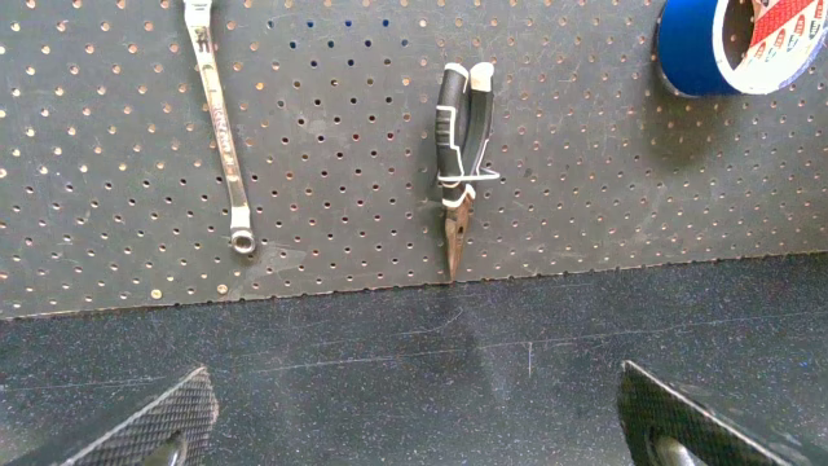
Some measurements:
Query: If you want to line up with the wrench at <221, 123>, is it a left or a right move?
Result: left
Query: How much more forward travel do the fingers need to be level with the wrench at <221, 123> (cm)?
Result: 21.4 cm
Query: How much must you move, and which ways, to put your fingers on the blue tape roll at <744, 47> (cm)?
Result: right: 24.6 cm, up: 5.9 cm and forward: 30.3 cm
Query: vertical distance from gripper axis to the wrench at <221, 123> (tool frame) (cm)?
Result: up: 1.3 cm
